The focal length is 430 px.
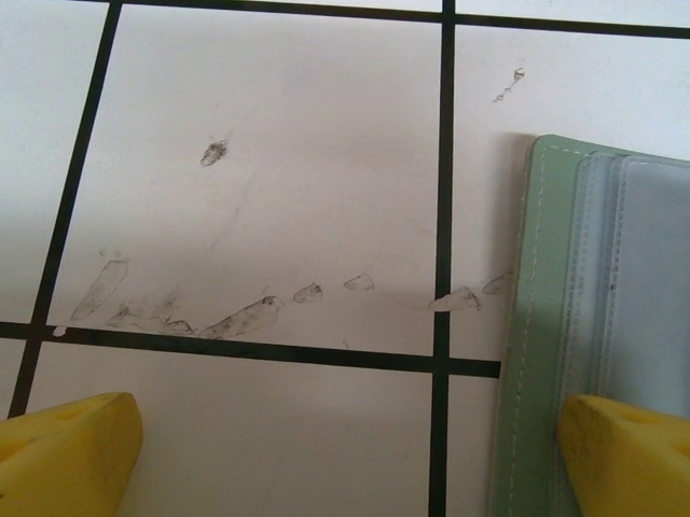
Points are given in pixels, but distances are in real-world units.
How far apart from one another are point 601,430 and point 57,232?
0.13 m

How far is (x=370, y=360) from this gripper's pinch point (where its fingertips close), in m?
0.01

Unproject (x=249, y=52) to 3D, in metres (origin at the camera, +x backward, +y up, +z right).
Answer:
(-0.123, 0.061, -0.027)

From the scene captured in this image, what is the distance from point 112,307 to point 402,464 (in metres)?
0.08

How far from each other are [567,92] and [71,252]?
142 millimetres

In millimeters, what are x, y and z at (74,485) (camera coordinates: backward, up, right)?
(-74, -39, -47)

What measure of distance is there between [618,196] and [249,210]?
0.10 metres

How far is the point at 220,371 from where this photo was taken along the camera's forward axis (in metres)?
0.10

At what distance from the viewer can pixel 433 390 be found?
10.1 centimetres

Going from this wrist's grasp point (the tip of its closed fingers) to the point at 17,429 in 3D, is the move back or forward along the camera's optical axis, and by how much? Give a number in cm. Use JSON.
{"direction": "back", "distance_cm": 2.0}

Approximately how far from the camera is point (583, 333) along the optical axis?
0.333 ft

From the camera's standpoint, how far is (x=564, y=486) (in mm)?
94

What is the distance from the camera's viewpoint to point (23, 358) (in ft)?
0.34

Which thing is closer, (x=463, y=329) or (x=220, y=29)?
(x=463, y=329)

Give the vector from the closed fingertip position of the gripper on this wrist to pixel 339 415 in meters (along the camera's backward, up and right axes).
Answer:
(-0.006, -0.002, -0.002)

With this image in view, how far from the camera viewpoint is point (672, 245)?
4.16 inches

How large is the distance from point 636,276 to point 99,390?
0.438 feet

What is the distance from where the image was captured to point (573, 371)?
0.10 metres

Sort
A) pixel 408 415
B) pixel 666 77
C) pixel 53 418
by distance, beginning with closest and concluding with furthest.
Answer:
pixel 53 418, pixel 408 415, pixel 666 77

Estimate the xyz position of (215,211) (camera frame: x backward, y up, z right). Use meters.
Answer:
(-0.112, 0.013, -0.034)

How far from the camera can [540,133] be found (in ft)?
0.38

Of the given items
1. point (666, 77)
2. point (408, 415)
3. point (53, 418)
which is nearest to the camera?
point (53, 418)

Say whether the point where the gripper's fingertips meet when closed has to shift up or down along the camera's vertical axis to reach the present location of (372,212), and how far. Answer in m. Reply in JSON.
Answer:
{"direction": "up", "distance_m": 0.047}

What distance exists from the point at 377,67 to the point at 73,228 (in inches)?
3.70

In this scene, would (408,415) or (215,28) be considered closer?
(408,415)

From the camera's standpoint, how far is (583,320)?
0.10 meters

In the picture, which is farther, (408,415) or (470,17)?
(470,17)
